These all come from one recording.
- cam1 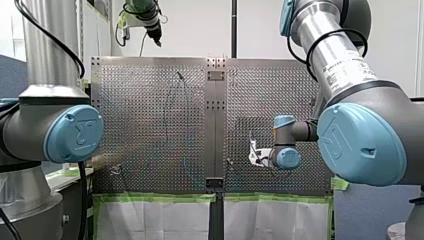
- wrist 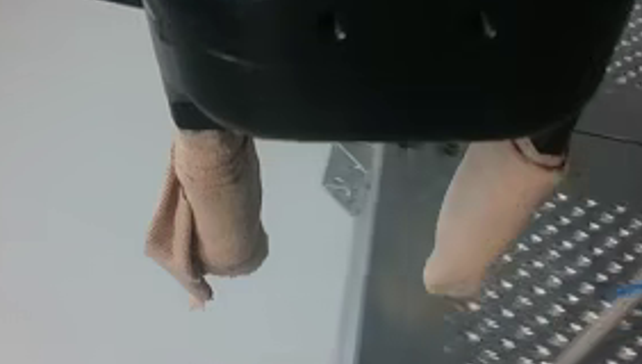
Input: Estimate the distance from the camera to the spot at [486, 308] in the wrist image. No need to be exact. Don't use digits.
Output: Three hundred ninety-nine millimetres.
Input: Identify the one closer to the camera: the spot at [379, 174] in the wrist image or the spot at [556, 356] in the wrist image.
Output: The spot at [556, 356] in the wrist image.
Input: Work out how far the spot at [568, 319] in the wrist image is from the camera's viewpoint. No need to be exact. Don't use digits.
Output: Four hundred two millimetres.
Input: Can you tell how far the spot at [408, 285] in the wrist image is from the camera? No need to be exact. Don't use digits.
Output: Four hundred one millimetres.
